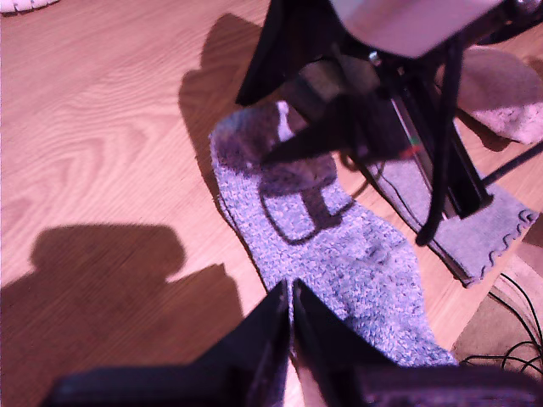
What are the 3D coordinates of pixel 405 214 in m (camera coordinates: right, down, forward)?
(0.103, 0.005, 0.310)

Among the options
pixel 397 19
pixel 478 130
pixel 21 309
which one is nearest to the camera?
pixel 397 19

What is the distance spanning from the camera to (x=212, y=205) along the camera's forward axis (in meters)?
0.281

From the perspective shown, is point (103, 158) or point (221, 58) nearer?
point (103, 158)

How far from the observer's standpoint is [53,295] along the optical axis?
23.5cm

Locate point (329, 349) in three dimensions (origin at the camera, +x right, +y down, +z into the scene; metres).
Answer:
(0.011, 0.031, 0.085)

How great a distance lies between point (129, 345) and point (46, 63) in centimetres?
21.8

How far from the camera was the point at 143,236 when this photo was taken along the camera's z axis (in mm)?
261

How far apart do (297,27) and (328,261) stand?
14.7cm

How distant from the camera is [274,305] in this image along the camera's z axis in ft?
0.358

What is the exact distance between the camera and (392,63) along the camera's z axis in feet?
0.495

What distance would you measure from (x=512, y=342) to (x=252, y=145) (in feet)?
3.990

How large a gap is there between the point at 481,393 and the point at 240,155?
0.207 metres

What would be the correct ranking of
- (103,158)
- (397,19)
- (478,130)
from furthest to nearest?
(478,130)
(103,158)
(397,19)

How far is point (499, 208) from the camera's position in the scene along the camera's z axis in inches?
12.44

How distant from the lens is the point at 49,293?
0.772 feet

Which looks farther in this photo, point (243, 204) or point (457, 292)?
point (457, 292)

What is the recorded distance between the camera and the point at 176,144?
0.957ft

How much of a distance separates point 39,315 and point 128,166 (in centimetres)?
11.1

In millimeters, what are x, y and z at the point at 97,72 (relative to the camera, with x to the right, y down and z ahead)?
(-139, -105, 298)

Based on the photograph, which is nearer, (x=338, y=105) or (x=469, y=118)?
(x=338, y=105)

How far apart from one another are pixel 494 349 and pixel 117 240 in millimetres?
1186

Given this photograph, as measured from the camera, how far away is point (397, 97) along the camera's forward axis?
155 mm
